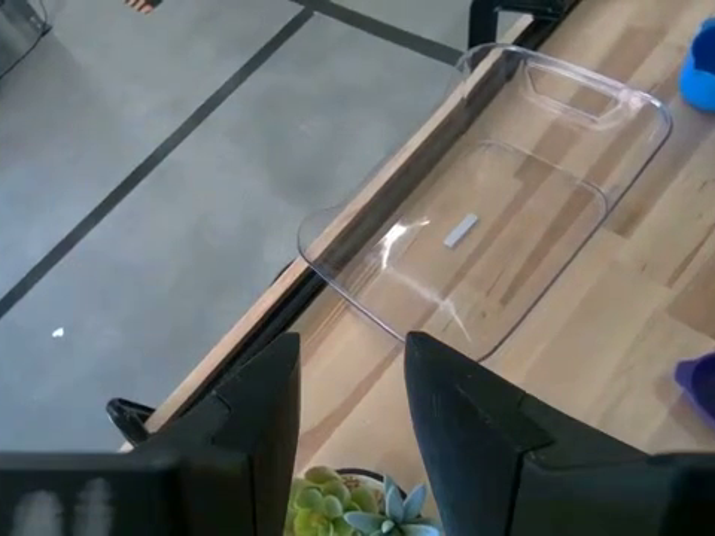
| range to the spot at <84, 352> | 5.0 feet |
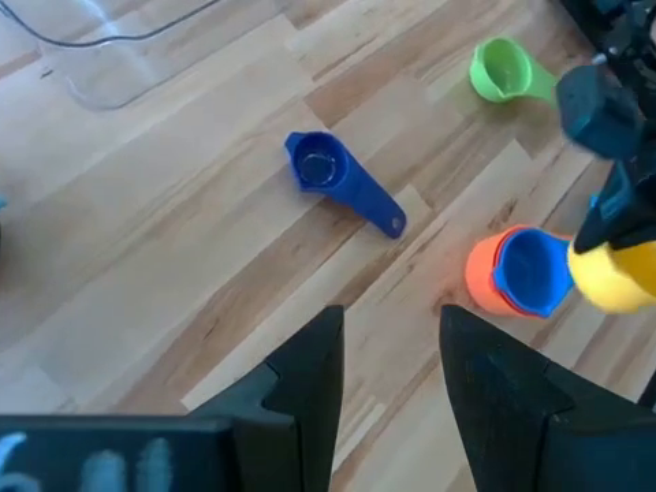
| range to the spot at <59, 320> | 1.1 feet |
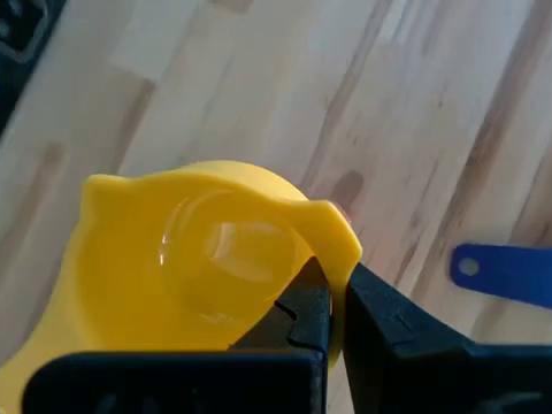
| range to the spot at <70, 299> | 0.3 feet |
